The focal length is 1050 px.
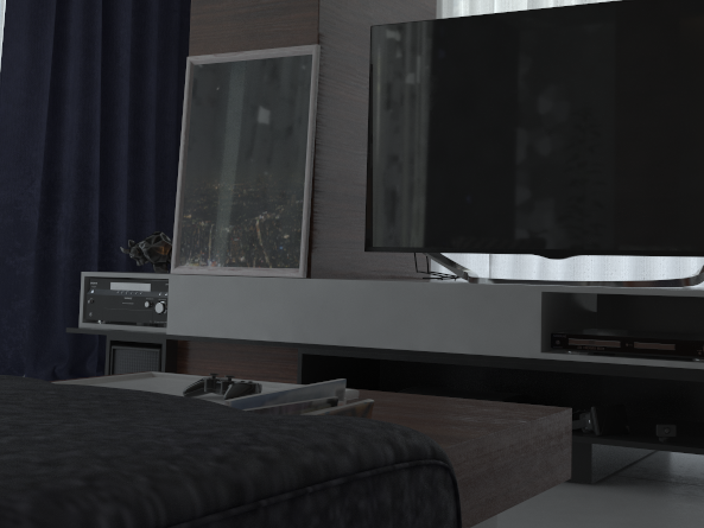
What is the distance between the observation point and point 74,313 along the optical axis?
4.62 metres

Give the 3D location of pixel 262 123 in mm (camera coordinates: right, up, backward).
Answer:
(-273, 431, -3214)

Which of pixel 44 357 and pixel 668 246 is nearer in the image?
pixel 668 246

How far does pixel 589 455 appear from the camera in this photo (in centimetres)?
269

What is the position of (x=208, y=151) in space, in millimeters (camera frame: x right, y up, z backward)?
(-452, 357, -3313)

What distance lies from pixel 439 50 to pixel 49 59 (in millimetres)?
1999

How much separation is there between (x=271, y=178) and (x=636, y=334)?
46.2 inches

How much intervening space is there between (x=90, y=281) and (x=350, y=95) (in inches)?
43.3

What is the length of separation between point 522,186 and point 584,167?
188 millimetres

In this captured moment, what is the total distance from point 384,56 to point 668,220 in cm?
101

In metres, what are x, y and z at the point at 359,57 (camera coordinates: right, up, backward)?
(0.02, 0.67, -3.35)

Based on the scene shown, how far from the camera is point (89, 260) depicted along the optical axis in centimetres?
460

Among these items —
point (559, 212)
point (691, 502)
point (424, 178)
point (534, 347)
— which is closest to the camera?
point (691, 502)

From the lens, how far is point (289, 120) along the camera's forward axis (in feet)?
10.4

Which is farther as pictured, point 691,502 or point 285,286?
point 285,286

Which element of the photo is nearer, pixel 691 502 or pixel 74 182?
pixel 691 502

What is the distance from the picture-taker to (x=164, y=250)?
3.75m

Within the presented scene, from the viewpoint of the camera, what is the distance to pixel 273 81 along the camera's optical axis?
3206 mm

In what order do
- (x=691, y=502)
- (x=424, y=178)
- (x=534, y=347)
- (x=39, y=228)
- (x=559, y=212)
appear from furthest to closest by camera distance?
(x=39, y=228) > (x=424, y=178) > (x=559, y=212) > (x=534, y=347) > (x=691, y=502)

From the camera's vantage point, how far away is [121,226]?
4757 mm

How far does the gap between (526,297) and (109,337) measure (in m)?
1.45

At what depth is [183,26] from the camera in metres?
5.18

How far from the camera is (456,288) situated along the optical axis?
2825 mm
